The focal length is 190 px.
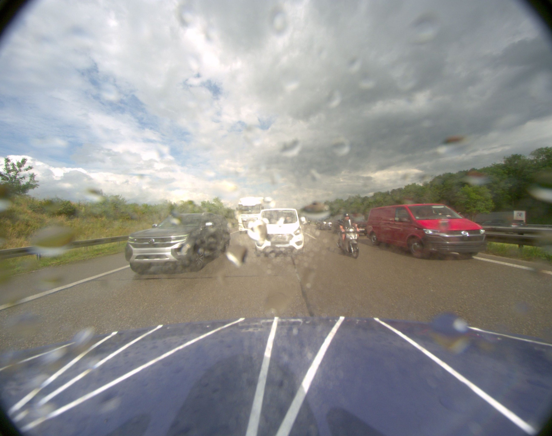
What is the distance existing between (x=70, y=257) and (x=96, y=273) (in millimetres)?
3614

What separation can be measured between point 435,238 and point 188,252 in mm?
7369

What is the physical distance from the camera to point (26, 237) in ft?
37.2

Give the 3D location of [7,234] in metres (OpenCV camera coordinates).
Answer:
(-14.46, 0.79, 10.41)

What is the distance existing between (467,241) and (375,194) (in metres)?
80.8

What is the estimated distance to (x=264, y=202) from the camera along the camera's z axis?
76.6ft

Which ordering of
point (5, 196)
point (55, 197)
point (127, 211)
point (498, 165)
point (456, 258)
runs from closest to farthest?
point (456, 258) < point (5, 196) < point (55, 197) < point (127, 211) < point (498, 165)

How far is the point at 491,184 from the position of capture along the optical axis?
182ft

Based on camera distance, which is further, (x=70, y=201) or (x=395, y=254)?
(x=70, y=201)

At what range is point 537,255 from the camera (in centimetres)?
588

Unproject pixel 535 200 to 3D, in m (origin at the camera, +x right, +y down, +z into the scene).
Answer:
(74.22, -5.71, 55.72)

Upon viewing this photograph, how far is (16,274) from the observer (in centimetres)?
626

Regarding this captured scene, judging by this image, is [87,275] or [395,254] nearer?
[87,275]

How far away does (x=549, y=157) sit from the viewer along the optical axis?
5302 cm

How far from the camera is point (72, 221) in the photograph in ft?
52.3

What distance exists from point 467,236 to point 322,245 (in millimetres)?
5996

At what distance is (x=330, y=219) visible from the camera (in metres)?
22.6

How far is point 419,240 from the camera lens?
6380 mm

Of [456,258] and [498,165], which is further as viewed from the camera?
[498,165]

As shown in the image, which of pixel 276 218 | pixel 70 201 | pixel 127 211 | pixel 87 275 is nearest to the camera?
pixel 87 275

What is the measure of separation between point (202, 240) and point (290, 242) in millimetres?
3268

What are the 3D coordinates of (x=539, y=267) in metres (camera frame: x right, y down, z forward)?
(7.37, 1.33, 5.44)

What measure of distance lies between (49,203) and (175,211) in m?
18.3
